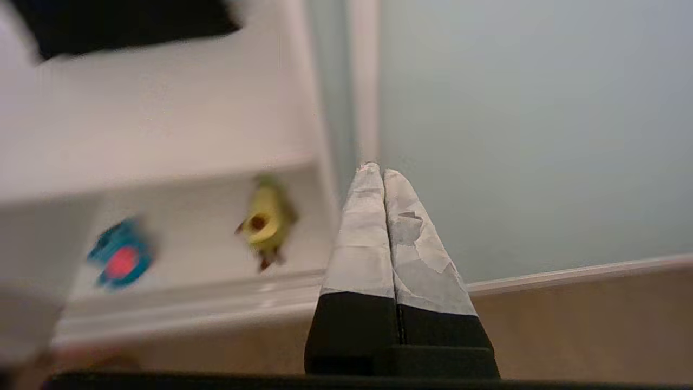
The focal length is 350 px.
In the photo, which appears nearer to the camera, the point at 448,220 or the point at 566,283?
the point at 448,220

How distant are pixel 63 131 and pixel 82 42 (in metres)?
0.22

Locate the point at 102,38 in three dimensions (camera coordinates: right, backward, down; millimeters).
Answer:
(-486, -682, -315)

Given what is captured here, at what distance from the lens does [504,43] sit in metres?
0.38

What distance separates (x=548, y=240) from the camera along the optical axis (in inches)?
28.46

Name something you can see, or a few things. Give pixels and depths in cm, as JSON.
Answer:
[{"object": "sliding wardrobe door", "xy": [531, 135], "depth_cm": 48.6}]

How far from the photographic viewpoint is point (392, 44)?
359 millimetres

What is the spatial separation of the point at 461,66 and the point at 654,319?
94.9 centimetres

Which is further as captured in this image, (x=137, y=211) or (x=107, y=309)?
(x=137, y=211)

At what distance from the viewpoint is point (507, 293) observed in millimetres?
939

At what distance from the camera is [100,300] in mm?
895

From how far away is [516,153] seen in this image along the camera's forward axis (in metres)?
0.51

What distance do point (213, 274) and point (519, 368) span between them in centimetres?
80.6

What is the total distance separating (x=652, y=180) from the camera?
59.9cm

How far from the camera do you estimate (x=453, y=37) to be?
362mm

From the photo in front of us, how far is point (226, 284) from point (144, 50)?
22.56 inches

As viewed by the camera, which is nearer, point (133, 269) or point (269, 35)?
point (269, 35)

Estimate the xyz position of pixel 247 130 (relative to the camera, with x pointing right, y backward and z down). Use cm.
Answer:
(-16.6, -57.7, -11.0)
